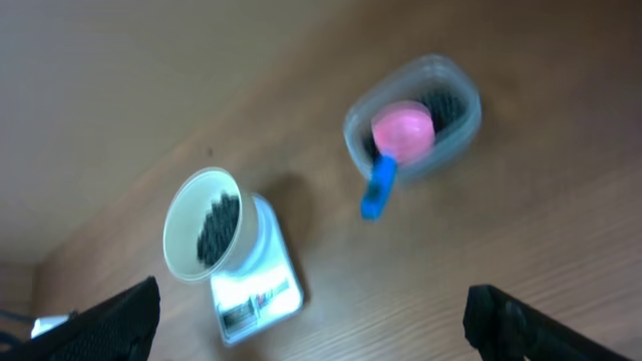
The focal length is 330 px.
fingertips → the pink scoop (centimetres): 36.8
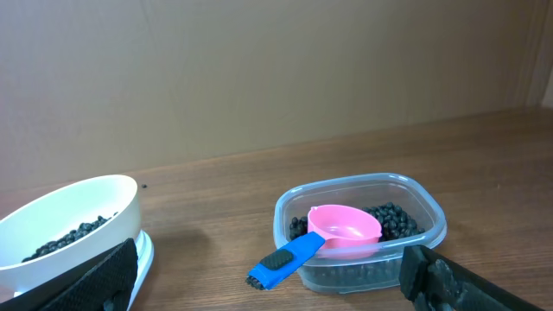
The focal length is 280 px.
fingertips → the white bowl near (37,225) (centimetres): 41.2
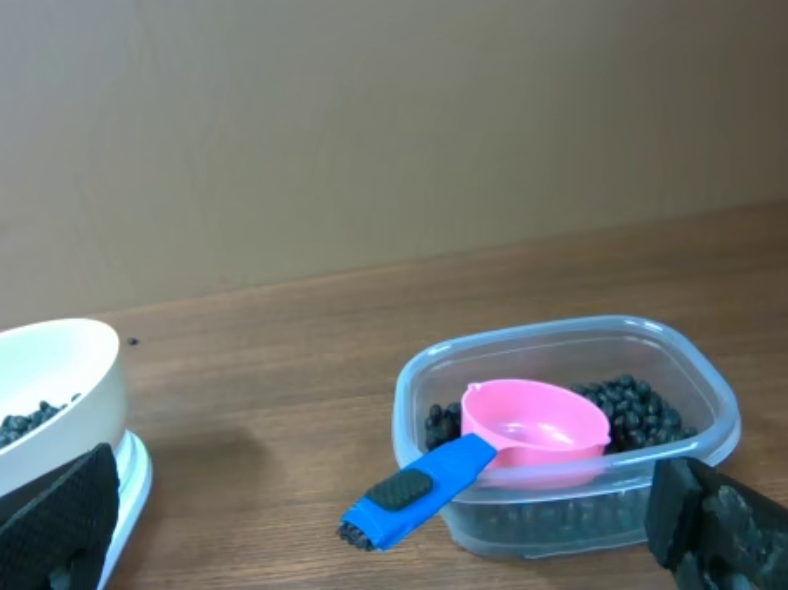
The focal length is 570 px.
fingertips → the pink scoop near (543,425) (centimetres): 22.8
